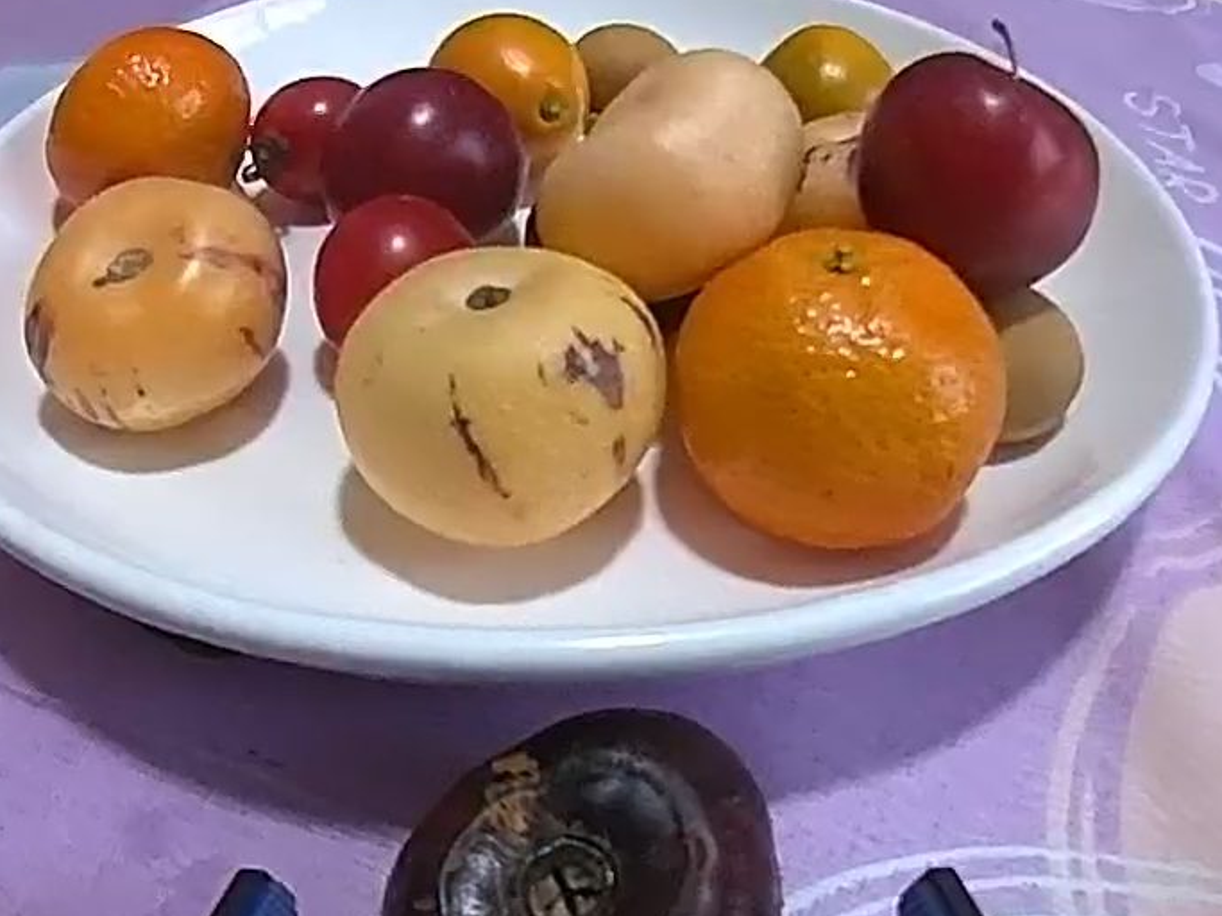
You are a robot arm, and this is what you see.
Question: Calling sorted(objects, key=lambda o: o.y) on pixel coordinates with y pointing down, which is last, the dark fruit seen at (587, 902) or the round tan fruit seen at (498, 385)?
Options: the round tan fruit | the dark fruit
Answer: the dark fruit

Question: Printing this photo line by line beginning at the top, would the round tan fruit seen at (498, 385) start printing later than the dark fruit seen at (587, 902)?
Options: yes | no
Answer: no

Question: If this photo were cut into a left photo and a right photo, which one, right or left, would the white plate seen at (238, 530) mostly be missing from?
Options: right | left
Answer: right

